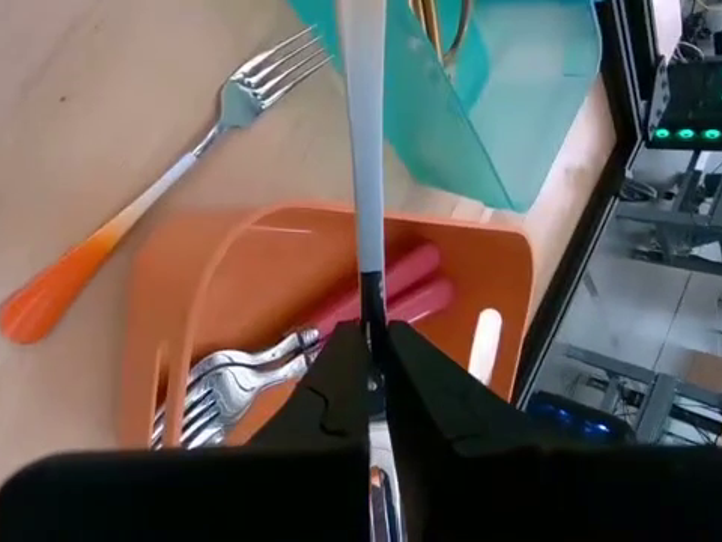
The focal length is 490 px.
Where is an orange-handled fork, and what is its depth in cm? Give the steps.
Position in the image: (265, 77)
Edges: (4, 334), (311, 36)
Size in the image = sqrt((311 - 4)^2 + (334 - 36)^2) = 428 px
Physical size: about 18.0 cm
Depth = focal length * physical size / size in the image = 490 * 18.0 / 428 = 20.6 cm
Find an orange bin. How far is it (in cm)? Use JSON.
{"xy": [238, 270], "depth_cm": 22.9}
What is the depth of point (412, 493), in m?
0.08
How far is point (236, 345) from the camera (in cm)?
23.9
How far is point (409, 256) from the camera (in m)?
0.28
